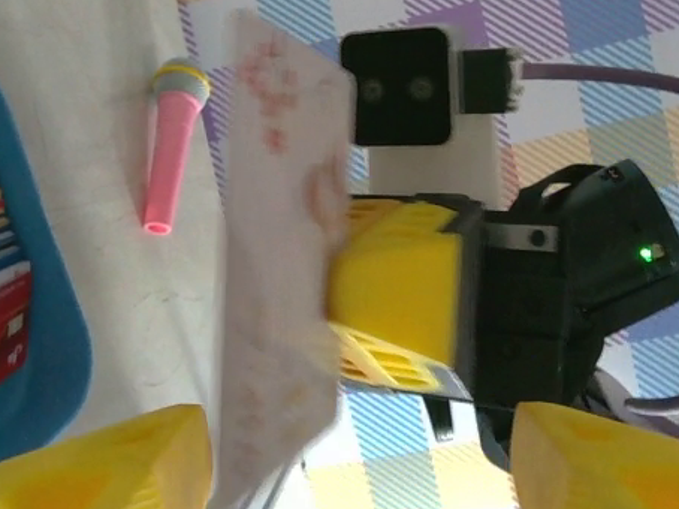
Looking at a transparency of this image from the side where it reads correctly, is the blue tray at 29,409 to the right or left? left
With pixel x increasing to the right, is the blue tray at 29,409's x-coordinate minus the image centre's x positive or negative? negative
